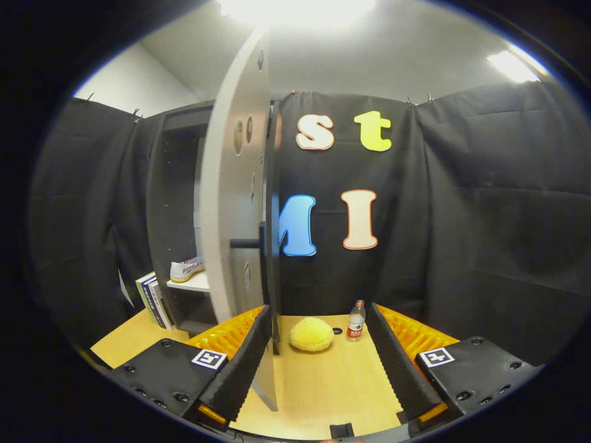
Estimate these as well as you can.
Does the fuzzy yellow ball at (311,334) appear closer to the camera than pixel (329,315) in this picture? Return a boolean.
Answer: true
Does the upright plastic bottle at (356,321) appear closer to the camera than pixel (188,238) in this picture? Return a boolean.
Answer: true
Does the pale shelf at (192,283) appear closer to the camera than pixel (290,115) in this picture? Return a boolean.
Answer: true
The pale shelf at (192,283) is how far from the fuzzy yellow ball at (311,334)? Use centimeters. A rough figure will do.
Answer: 46 centimeters
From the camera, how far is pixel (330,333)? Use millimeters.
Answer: 641 millimeters
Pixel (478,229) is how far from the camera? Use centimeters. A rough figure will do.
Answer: 56 centimeters
